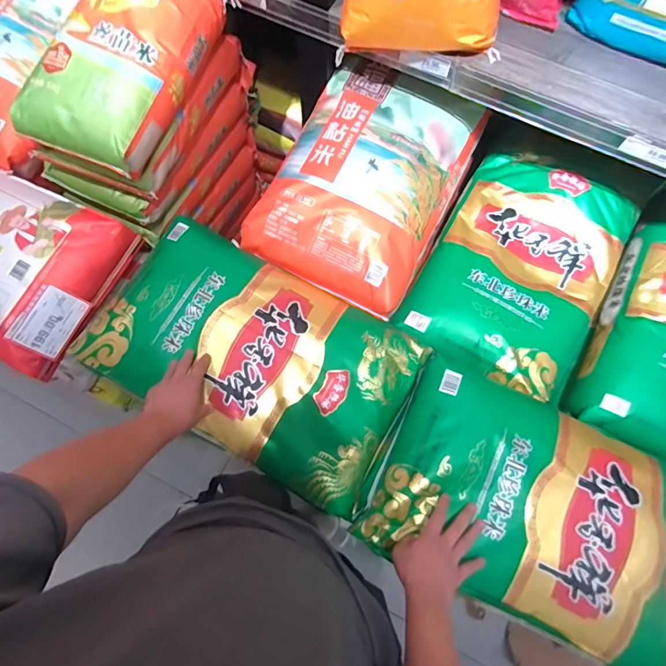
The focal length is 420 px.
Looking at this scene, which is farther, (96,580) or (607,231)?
(607,231)

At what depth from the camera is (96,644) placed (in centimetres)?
24.3

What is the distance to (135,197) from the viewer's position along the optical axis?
92.7 cm

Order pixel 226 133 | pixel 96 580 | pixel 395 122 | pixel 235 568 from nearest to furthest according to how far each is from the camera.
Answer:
pixel 96 580
pixel 235 568
pixel 395 122
pixel 226 133

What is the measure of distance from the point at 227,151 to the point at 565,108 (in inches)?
31.04

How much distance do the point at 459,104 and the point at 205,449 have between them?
133.4 cm

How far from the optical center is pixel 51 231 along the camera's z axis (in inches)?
34.70

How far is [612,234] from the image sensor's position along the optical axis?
2.954ft

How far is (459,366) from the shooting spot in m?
0.818

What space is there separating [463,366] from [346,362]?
0.779 feet

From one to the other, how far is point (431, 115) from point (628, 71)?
0.349 metres

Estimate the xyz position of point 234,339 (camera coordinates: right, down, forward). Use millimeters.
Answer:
(-189, 12, 794)

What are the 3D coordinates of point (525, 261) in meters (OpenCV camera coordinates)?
(0.416, -0.155, 0.899)

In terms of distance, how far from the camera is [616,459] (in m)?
0.735

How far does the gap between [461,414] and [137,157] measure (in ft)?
2.608

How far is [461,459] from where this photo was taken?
2.359ft

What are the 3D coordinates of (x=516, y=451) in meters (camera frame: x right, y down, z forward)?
(0.319, 0.207, 0.724)

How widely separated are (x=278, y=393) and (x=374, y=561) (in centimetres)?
71.8

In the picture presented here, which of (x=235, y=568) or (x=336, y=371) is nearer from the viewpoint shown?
(x=235, y=568)

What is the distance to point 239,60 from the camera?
1000mm

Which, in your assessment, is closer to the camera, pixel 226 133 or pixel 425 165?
pixel 425 165

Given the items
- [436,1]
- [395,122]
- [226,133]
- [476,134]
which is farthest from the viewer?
[226,133]

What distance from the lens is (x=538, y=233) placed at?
0.914 m
